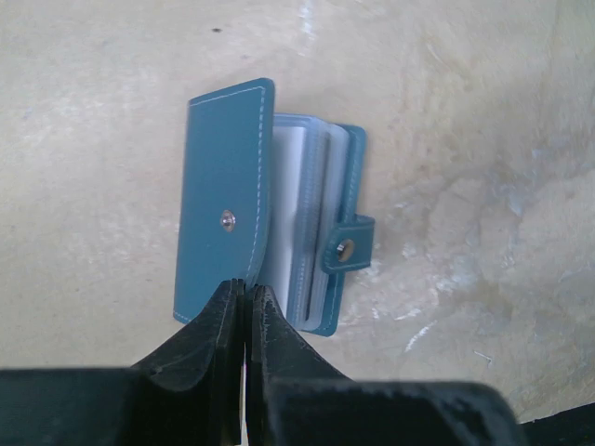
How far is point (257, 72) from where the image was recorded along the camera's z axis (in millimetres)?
199

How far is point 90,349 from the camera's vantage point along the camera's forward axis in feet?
0.694

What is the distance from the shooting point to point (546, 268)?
211 mm

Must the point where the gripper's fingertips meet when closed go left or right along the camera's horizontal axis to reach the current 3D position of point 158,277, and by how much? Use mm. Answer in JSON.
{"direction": "left", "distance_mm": 56}

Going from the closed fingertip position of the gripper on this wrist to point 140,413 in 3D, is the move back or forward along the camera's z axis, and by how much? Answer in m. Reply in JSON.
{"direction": "back", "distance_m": 0.112}

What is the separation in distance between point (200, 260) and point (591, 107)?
0.200 meters

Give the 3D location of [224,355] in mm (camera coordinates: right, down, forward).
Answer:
(-15, 27, 80)

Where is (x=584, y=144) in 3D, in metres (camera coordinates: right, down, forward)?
(0.140, -0.038, 0.205)

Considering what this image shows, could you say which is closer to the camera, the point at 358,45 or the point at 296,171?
the point at 296,171

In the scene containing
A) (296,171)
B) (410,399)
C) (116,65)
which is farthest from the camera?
(116,65)

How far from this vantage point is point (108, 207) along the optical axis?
0.204m

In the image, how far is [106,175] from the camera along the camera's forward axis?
0.665 feet

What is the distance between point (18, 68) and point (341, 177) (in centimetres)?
17.6

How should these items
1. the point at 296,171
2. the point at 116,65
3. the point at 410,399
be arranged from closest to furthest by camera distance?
the point at 410,399
the point at 296,171
the point at 116,65

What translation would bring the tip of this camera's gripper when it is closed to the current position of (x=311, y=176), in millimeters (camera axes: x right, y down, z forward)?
(24, -45, 22)

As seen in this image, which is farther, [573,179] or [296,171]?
[573,179]

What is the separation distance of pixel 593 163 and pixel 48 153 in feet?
0.905

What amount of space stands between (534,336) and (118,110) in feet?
0.800

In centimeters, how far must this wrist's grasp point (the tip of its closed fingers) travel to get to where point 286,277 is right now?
2.8

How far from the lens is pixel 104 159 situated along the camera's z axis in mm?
202

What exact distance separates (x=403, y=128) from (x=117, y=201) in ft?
0.494

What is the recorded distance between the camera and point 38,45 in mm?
196

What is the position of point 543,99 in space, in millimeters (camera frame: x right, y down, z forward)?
(119, -60, 202)

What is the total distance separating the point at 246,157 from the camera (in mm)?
147

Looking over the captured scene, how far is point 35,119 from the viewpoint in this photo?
199 mm

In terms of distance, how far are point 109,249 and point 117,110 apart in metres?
0.073

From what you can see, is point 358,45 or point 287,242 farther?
point 358,45
